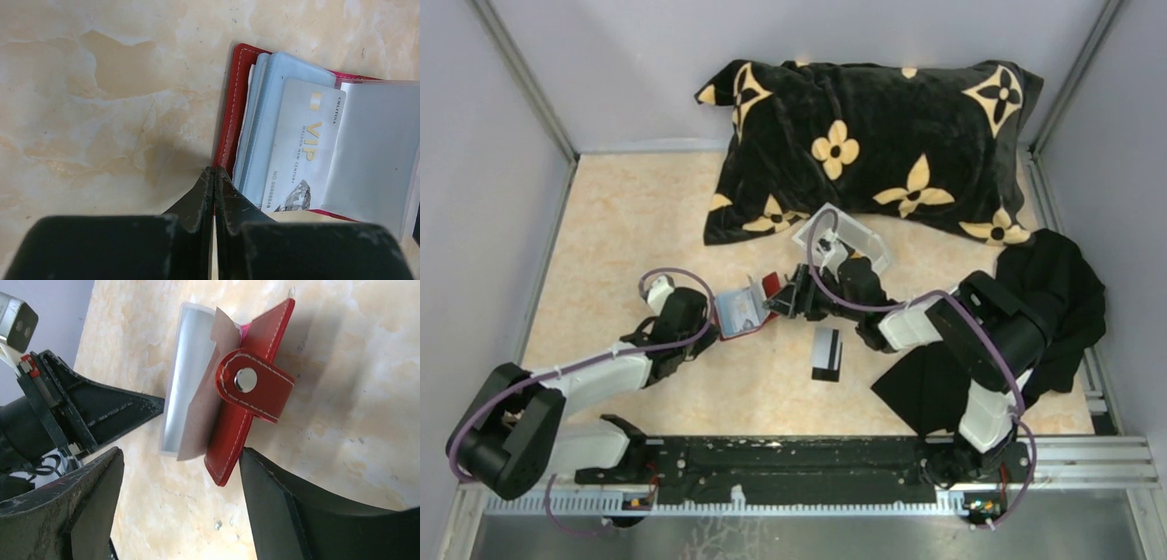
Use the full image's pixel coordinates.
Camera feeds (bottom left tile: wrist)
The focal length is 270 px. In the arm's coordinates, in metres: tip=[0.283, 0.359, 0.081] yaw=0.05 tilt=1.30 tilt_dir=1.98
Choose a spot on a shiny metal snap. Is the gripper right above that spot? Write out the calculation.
Shiny metal snap: at (245, 378)
Spot straight below the gripper: (215, 455)
Error right in the image ≈ 0.043 m
Error up in the image ≈ 0.031 m
Image right, in the arm's axes = (cos(yaw), sin(yaw)) = (cos(0.05), sin(0.05)) = (0.999, 0.050)
Image up, in the arm's axes = (-sin(yaw), cos(yaw)) = (-0.050, 0.999)
Move = error right * image right + error up * image up = 0.043 * (0.999, 0.050) + 0.031 * (-0.050, 0.999) = (0.041, 0.033) m
Target = tip + move = (0.283, 0.359) + (0.041, 0.033) = (0.324, 0.392) m
Length of the move = sqrt(0.041^2 + 0.033^2) = 0.053 m
Lined up (within 0.02 m)? 0.053 >= 0.02, so no
